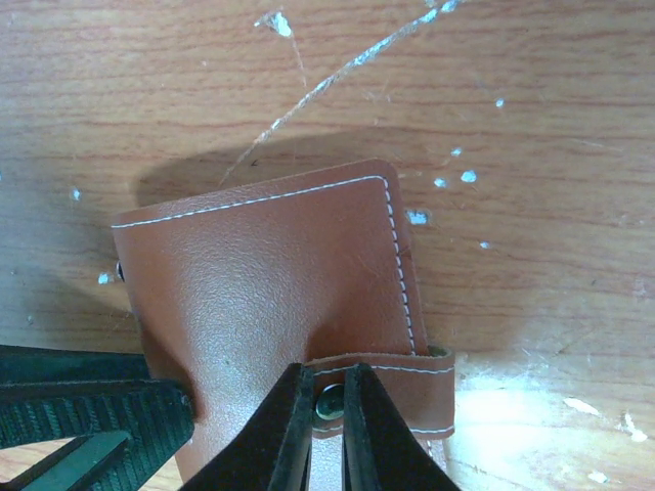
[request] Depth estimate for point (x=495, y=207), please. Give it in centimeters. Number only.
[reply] 9.4
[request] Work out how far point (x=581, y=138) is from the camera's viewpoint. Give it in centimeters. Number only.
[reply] 8.7
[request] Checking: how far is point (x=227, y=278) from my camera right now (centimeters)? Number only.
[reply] 9.6
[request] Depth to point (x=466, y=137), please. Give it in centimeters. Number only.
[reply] 9.2
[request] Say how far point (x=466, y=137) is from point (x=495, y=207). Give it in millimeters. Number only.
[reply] 18
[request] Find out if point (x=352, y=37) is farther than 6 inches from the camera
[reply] no
